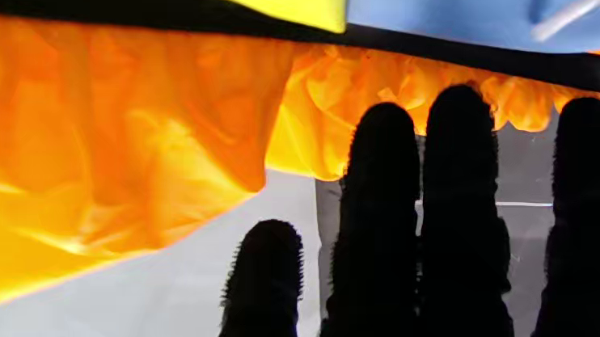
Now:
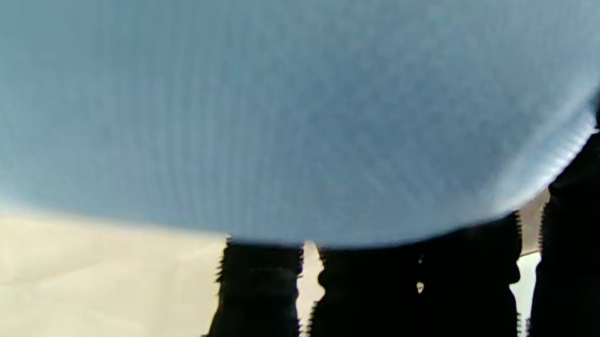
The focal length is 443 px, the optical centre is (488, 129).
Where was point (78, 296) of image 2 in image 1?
[57, 291]
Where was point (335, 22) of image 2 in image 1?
out of view
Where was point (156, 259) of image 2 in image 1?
[150, 272]
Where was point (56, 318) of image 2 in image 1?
[25, 309]
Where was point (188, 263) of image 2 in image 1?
[180, 285]
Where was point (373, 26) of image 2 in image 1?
out of view
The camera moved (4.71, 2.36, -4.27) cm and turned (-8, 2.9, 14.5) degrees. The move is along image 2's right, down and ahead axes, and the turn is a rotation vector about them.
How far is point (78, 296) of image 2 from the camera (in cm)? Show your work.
Same point in image 1: (57, 291)
Lens distortion: too large to triangulate
Estimated depth ≈ 48.7 cm
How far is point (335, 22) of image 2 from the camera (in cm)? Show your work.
Same point in image 1: out of view, so can't triangulate
Estimated depth ≈ 6.5 cm
